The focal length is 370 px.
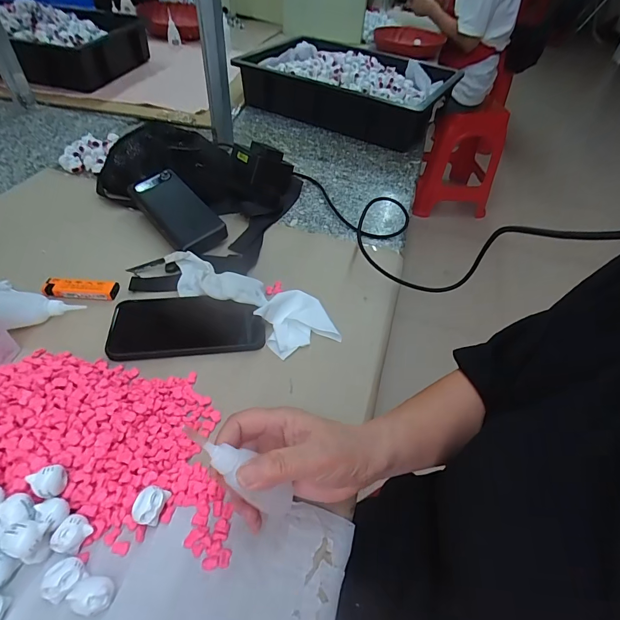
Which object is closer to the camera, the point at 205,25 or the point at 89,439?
the point at 89,439

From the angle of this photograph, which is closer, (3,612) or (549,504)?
(3,612)

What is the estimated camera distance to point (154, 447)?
0.32 metres

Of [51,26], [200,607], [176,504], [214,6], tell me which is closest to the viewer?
[200,607]

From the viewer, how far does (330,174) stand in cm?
68.1

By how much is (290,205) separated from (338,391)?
318 millimetres

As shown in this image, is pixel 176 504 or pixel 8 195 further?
pixel 8 195

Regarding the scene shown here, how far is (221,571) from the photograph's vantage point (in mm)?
268

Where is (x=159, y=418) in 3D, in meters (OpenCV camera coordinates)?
(-0.136, 0.097, 0.333)

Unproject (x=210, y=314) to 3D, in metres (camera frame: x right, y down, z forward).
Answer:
(-0.115, 0.005, 0.426)

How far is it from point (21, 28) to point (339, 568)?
1.23 m

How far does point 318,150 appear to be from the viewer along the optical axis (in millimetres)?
750

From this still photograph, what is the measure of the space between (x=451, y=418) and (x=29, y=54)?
114.7 cm

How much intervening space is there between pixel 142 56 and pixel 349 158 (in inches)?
27.64

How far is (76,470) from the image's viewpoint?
0.936 feet

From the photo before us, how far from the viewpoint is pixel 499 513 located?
358mm

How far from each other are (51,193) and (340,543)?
2.152 feet

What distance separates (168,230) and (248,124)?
442mm

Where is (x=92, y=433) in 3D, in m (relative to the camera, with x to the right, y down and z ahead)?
(-0.176, 0.100, 0.299)

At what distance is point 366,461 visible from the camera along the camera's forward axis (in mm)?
275

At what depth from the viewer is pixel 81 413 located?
0.31m

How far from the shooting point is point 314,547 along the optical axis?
0.909ft

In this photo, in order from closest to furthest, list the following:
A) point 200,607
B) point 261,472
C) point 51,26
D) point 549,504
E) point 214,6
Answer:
point 261,472 < point 200,607 < point 549,504 < point 214,6 < point 51,26
